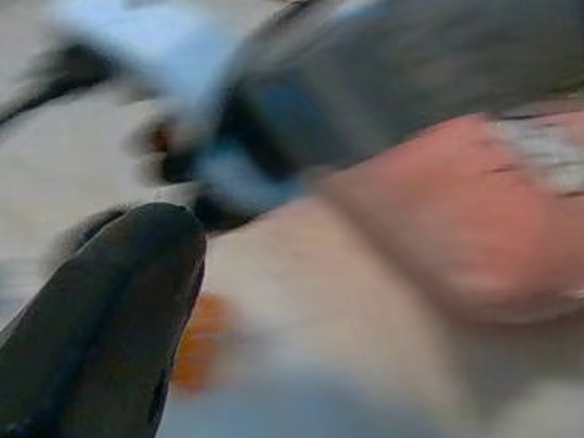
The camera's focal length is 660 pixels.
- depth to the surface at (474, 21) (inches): 7.1
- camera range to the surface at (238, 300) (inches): 19.0
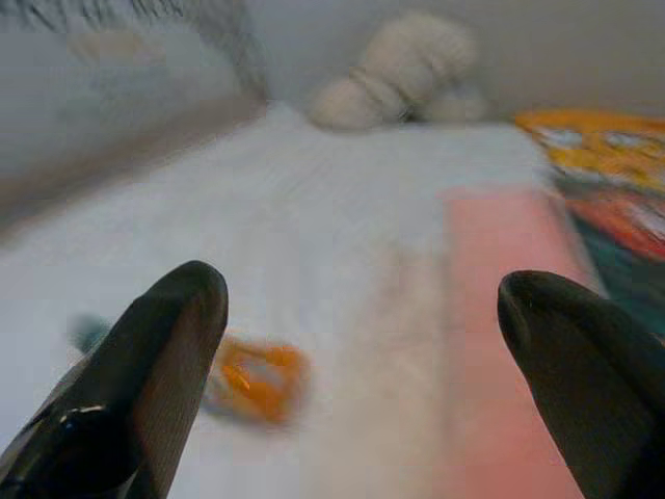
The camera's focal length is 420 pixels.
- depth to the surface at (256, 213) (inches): 24.3
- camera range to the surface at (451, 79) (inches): 40.6
